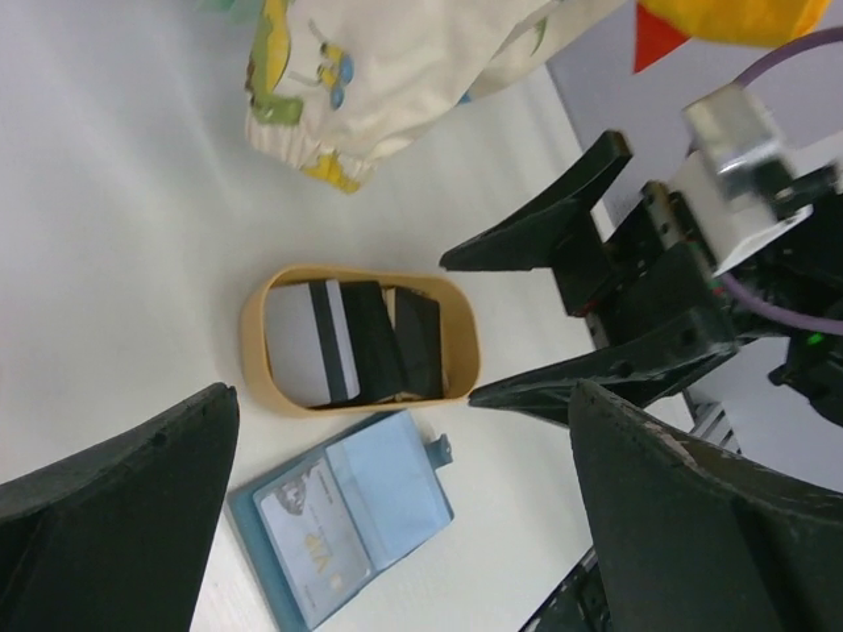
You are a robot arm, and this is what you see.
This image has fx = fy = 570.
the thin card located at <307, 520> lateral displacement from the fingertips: left 65mm
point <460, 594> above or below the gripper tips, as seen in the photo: below
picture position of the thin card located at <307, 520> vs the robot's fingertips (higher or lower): lower
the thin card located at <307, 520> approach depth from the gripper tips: 56mm
